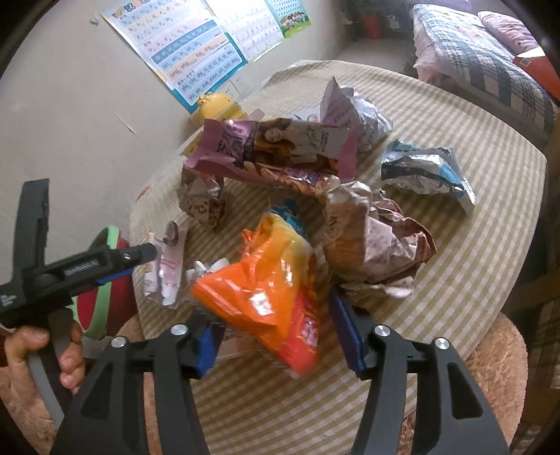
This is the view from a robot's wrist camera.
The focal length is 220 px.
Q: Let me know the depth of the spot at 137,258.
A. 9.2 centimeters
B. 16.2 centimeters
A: B
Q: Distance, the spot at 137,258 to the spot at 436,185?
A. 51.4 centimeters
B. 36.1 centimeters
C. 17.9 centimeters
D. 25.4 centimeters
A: D
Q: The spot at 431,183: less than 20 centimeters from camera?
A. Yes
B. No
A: A
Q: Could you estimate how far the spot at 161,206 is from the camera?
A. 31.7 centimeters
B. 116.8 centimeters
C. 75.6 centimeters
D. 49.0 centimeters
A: A
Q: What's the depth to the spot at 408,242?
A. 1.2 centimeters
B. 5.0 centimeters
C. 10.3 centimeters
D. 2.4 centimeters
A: C
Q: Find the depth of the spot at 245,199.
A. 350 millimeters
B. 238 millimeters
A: B
